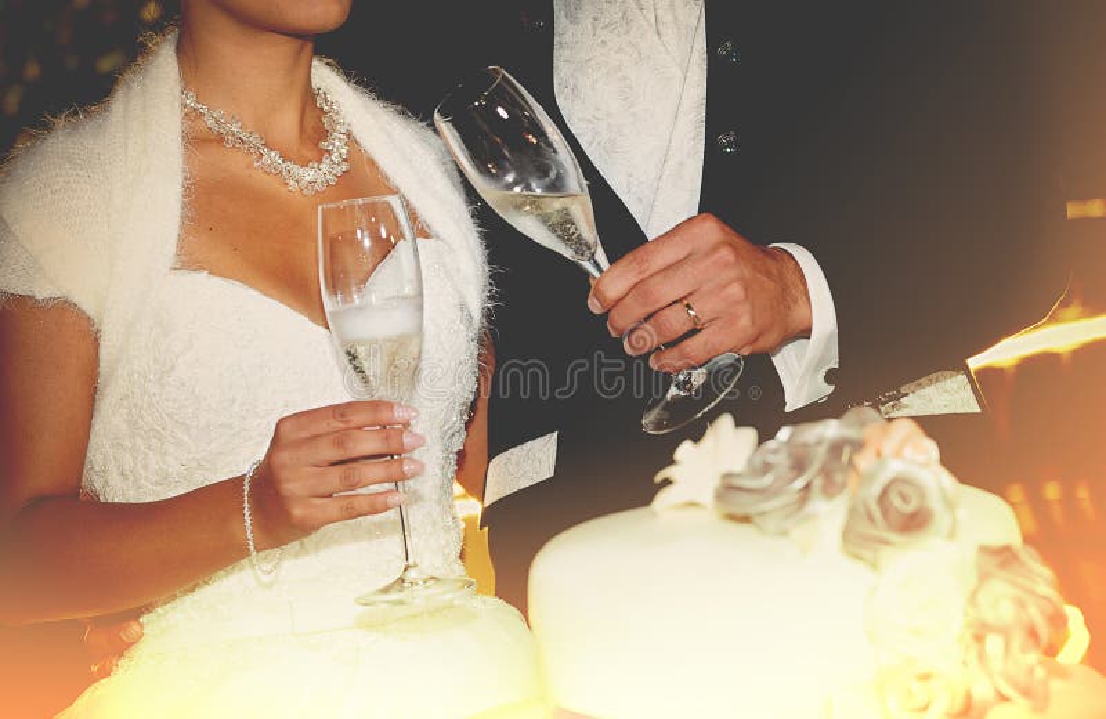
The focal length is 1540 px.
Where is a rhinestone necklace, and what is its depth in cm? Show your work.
Pixel: (273, 156)
Opposite edges: (184, 105), (349, 163)
Apparent span = sqrt((349 - 184)^2 + (163 - 105)^2) = 175 px
Real span ≈ 11.3 cm
Depth = focal length * real span / apparent span = 1540 * 11.3 / 175 = 99.4 cm
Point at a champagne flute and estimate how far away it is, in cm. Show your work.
Pixel: (379, 339)
Opposite edges: (360, 201), (418, 604)
Apparent span = sqrt((418 - 360)^2 + (604 - 201)^2) = 407 px
Real span ≈ 19.2 cm
Depth = focal length * real span / apparent span = 1540 * 19.2 / 407 = 72.6 cm
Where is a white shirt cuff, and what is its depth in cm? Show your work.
Pixel: (813, 349)
Opposite edges: (805, 405), (813, 256)
Apparent span = sqrt((813 - 805)^2 + (405 - 256)^2) = 149 px
Real span ≈ 9.1 cm
Depth = focal length * real span / apparent span = 1540 * 9.1 / 149 = 94.1 cm
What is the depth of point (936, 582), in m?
0.596
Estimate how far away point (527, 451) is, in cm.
106.2
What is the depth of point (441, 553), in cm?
99.7
